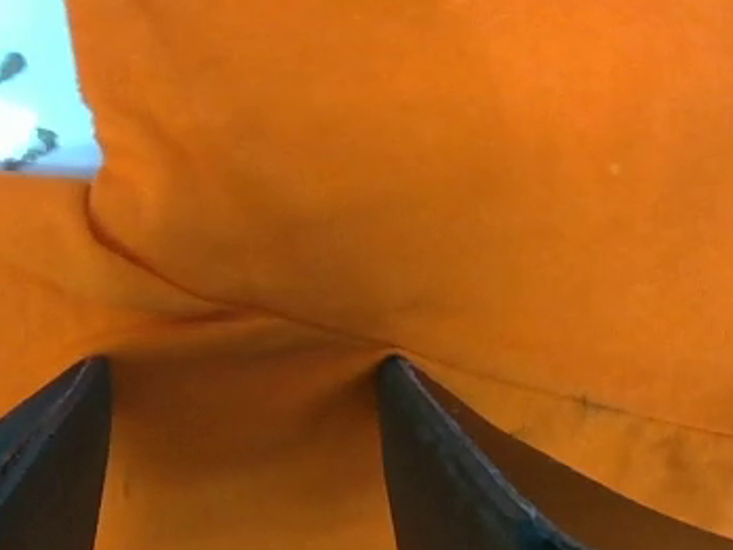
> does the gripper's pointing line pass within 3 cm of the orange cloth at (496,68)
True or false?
false
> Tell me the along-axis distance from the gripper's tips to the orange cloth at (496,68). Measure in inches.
roughly 1.1 in
